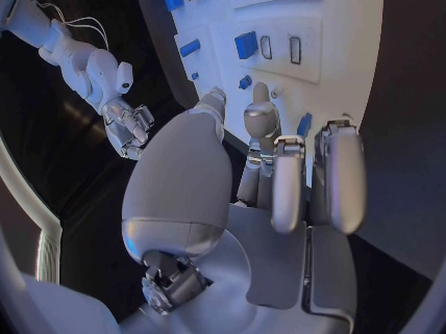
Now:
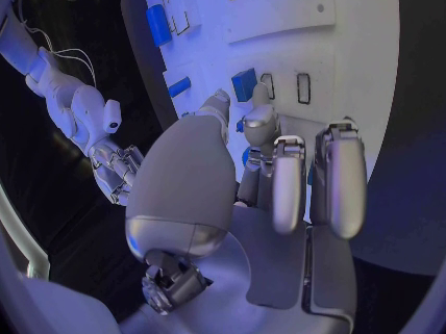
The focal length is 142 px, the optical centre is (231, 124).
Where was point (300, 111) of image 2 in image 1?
[292, 71]
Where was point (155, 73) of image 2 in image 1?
[167, 36]
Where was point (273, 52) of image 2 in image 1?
[270, 17]
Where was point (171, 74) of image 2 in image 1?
[182, 37]
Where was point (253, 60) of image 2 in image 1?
[254, 24]
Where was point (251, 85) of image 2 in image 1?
[252, 46]
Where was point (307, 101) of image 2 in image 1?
[298, 61]
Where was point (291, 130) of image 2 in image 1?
[286, 88]
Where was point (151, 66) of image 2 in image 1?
[163, 30]
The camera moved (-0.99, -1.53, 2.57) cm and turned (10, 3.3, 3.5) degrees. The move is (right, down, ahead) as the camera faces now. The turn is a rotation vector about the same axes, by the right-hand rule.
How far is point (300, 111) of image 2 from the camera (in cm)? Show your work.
Match in image 1: (292, 71)
Lens distortion: too large to triangulate
Depth by eye ≈ 12.7 cm
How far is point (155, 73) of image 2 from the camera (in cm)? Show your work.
Match in image 1: (167, 36)
Lens distortion: too large to triangulate
Depth by eye ≈ 36.0 cm
